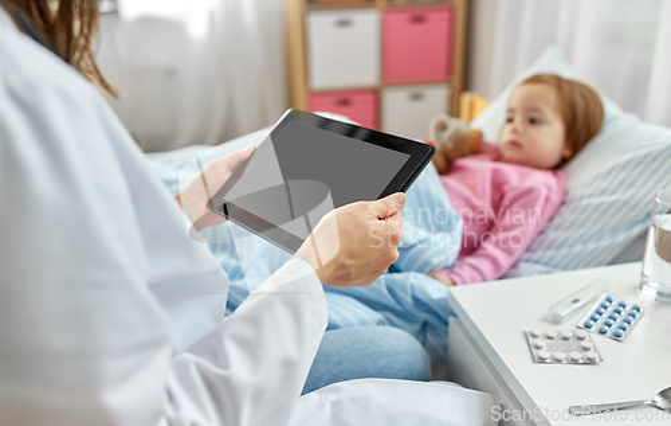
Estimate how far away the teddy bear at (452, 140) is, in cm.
129.4
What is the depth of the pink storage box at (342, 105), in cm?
233.6
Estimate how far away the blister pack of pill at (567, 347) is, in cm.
58.4
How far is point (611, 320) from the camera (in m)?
0.629
